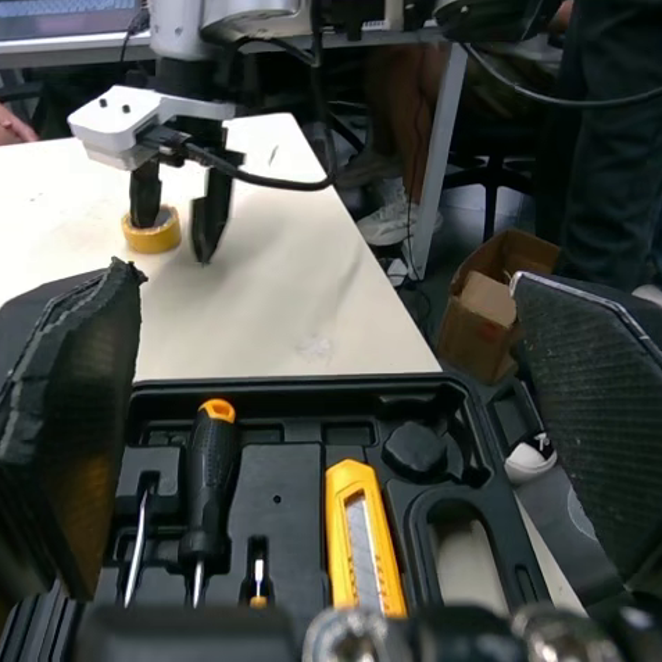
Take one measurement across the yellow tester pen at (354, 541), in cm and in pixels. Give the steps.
Physical span ≈ 2.8 cm
Opposite edges: (327, 547), (389, 535)
Span in the image = √((389 − 327)² + (547 − 535)²) = 63 px
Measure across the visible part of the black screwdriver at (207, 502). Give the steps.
Physical span ≈ 2.0 cm
Opposite edges: (188, 501), (229, 504)
Span in the image = √((229 − 188)² + (504 − 501)²) = 41 px
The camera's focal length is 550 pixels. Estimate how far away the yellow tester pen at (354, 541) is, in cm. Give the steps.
Distance = focal length × physical span ÷ span in the image = 550 × 2.8 ÷ 63 = 24.4 cm
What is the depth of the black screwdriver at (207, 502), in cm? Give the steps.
Distance = focal length × physical span ÷ span in the image = 550 × 2.0 ÷ 41 = 26.8 cm
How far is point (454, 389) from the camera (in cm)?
29.3
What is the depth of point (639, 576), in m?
0.07
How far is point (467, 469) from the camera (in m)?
0.27
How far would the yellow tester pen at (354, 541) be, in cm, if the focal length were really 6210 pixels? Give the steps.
Distance = focal length × physical span ÷ span in the image = 6210 × 2.8 ÷ 63 = 276.0 cm
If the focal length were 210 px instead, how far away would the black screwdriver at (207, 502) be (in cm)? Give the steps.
Distance = focal length × physical span ÷ span in the image = 210 × 2.0 ÷ 41 = 10.2 cm
